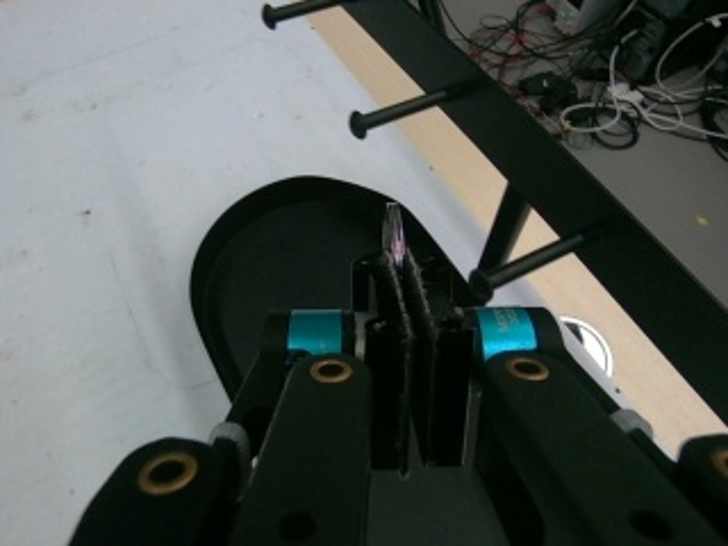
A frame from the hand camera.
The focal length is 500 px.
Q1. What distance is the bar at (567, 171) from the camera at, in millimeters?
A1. 144 mm

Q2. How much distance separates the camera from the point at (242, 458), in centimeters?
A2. 6.6 cm

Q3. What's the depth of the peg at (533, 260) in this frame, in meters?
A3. 0.137 m

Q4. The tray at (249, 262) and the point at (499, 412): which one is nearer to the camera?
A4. the point at (499, 412)

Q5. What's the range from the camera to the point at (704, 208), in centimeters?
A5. 130.8 cm

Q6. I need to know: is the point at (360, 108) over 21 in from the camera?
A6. no

